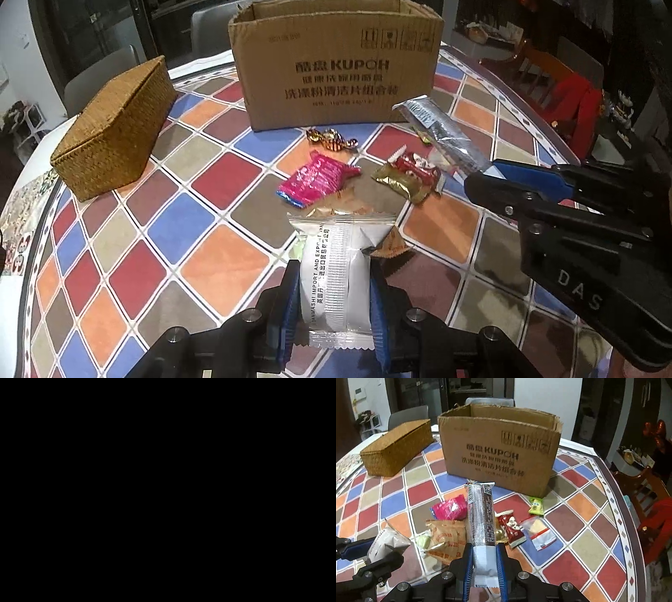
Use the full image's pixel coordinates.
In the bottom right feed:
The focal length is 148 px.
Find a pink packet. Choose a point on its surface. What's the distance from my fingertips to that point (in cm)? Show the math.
Where the fingertips would meet: at (485, 548), depth ≈ 12.9 cm
Pink packet: at (449, 509), depth ≈ 24.7 cm
Ahead = object depth − fingertip depth = 24.7 − 12.9 = 11.8 cm
Right of the fingertips ≈ -6.0 cm
Down from the fingertips ≈ -3.3 cm
Distance = √(ahead² + right² + down²) = √(11.8² + (-6.0)² + (-3.3)²) = 13.6 cm
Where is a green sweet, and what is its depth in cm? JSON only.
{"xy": [535, 506], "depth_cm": 26.8}
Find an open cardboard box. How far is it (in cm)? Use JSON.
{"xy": [496, 460], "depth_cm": 26.8}
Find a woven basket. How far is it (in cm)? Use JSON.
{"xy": [398, 450], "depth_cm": 36.2}
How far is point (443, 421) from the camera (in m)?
0.246
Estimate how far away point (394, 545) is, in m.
0.119
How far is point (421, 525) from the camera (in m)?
0.258
